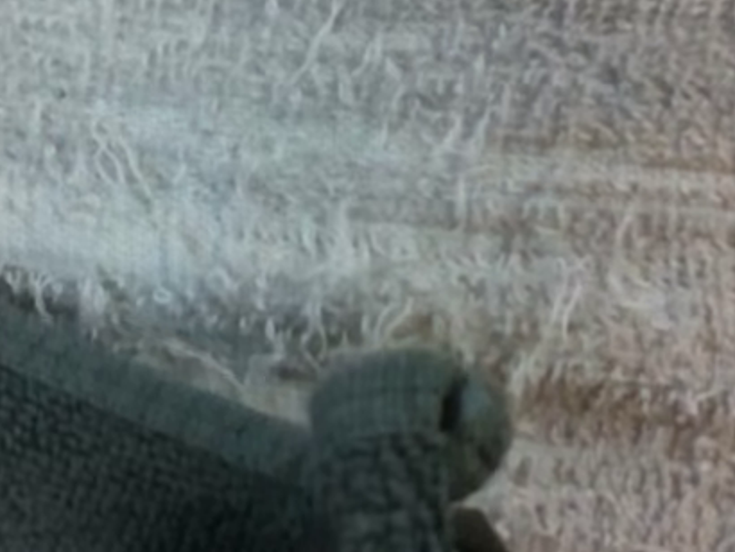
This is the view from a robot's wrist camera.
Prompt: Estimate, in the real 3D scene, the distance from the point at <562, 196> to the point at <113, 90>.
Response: 5.9 centimetres

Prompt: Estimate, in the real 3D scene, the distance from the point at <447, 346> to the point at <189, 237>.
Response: 3.7 centimetres

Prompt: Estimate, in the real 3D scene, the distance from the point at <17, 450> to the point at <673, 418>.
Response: 8.7 centimetres

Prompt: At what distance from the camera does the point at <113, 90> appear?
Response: 14.1 centimetres

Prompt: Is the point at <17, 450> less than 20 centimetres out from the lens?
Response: yes

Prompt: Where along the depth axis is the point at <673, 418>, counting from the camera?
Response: 14.6 centimetres

